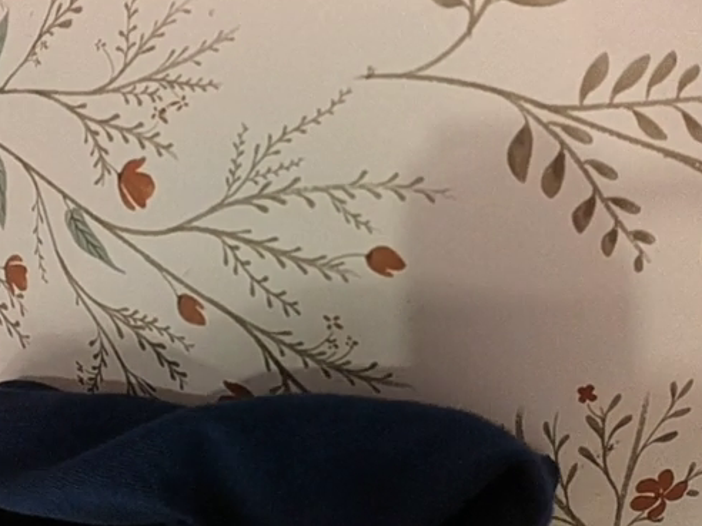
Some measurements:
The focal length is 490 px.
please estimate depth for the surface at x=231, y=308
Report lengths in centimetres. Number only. 10.0
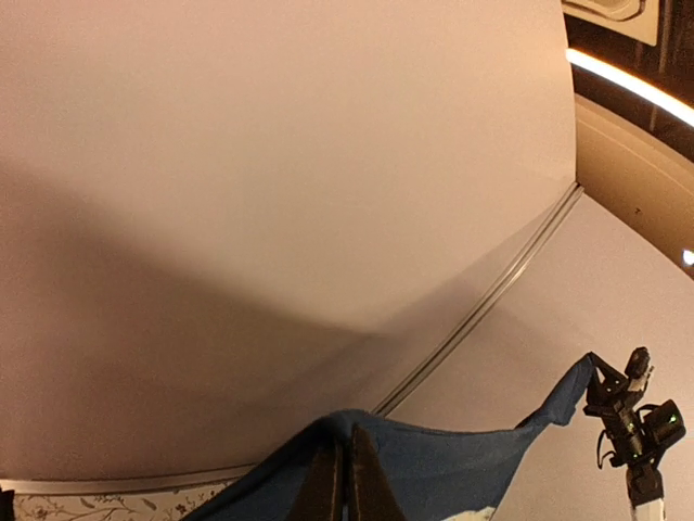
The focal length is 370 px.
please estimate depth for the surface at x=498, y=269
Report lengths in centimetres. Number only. 80.0
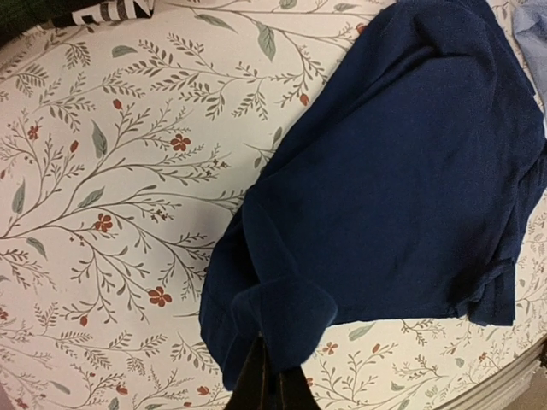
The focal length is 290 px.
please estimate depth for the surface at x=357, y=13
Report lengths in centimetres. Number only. 23.9
